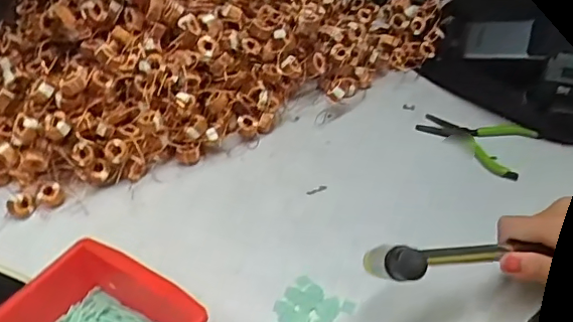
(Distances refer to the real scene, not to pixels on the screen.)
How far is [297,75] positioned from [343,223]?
191 mm

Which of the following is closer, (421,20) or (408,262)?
(408,262)

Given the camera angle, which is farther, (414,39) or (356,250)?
(414,39)

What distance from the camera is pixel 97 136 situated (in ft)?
1.80

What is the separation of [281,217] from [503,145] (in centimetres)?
24.2

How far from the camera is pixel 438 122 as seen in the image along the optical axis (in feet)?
2.02

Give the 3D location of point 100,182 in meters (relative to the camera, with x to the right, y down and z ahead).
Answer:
(-0.189, 0.022, 0.572)

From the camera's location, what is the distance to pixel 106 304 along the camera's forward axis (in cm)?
45.1

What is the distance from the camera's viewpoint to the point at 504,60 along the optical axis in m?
0.62

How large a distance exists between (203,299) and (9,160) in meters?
0.27

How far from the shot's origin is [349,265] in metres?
0.49

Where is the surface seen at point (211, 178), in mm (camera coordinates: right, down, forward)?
(-75, 18, 569)

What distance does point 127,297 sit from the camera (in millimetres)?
436

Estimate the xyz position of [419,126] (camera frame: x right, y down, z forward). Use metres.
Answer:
(0.144, -0.038, 0.610)

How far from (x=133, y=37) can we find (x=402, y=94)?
0.31 metres

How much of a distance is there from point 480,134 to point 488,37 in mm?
112

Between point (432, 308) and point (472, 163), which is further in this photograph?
point (472, 163)

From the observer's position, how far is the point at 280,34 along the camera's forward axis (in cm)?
61.5

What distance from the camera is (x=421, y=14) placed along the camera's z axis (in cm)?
71.2

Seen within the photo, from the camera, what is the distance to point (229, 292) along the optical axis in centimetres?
46.4

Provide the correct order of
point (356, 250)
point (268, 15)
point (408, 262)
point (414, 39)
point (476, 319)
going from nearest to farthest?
point (408, 262) < point (476, 319) < point (356, 250) < point (268, 15) < point (414, 39)

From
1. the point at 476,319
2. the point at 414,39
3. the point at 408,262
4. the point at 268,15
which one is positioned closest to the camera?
the point at 408,262

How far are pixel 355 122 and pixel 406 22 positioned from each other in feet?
0.52
